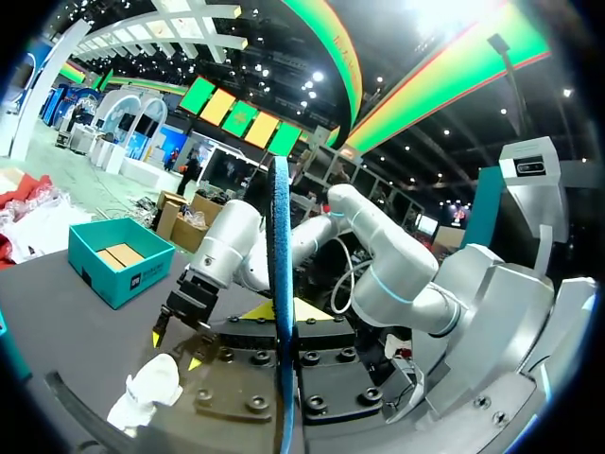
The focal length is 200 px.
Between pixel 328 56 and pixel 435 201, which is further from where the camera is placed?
pixel 435 201

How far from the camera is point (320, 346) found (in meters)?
0.075

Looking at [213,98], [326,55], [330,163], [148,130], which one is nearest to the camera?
[330,163]

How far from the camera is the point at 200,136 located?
5820 mm

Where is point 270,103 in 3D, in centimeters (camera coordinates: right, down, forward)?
(-90.2, -445.8, 626.5)

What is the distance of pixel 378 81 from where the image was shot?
3827 mm

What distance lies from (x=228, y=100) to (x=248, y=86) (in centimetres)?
89.3

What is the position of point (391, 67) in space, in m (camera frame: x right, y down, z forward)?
(2.230, -3.680, 3.134)

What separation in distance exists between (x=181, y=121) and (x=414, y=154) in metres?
8.405

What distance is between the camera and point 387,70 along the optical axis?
10.843 ft

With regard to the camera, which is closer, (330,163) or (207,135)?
(330,163)

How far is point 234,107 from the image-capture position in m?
5.817

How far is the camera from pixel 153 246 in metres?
0.706

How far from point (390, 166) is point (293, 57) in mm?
5081

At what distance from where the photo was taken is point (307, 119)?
21.395 ft

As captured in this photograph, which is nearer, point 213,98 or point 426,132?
point 426,132

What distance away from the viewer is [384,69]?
10.892ft

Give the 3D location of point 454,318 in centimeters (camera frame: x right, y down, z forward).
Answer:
(38.0, 22.0, 32.8)

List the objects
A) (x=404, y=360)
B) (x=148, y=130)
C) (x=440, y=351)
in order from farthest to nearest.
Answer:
1. (x=148, y=130)
2. (x=404, y=360)
3. (x=440, y=351)

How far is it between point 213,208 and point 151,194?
2.579 m

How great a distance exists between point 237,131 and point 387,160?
5.443 meters

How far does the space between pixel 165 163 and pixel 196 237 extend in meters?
4.690

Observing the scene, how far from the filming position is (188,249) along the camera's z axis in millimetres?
2781
